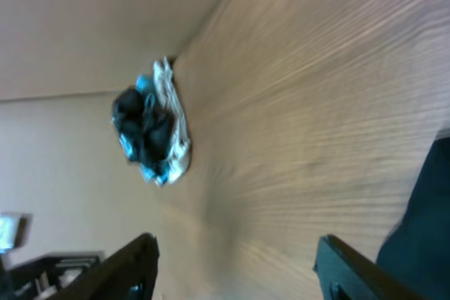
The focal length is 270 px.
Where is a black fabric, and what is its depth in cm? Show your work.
Pixel: (142, 120)
Opposite edges: (115, 126), (170, 136)
Size in the image = √((170 - 115)² + (136 - 126)²) = 56 px
True size ≈ 12.5 cm
Distance from the camera = focal length · true size / size in the image = 270 · 12.5 / 56 = 60.3 cm
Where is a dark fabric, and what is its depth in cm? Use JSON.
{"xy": [443, 250], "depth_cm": 18.2}
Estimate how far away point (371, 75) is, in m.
0.221
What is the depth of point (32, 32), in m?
0.439
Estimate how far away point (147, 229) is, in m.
1.012
